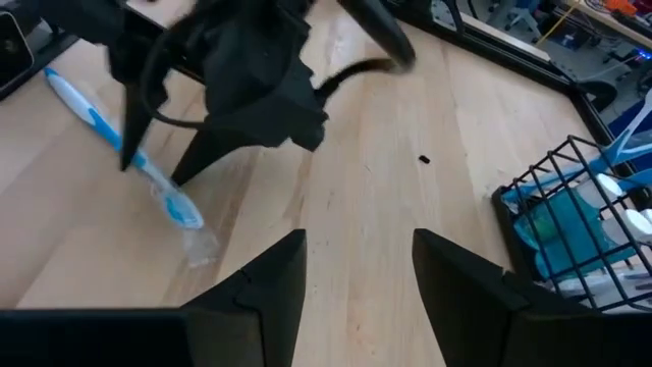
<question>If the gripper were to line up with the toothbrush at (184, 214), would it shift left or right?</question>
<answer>left</answer>
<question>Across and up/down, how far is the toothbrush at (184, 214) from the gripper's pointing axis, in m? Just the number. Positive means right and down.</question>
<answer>[-0.113, 0.046]</answer>
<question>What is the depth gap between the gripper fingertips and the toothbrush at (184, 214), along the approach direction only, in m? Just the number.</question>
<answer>0.115</answer>
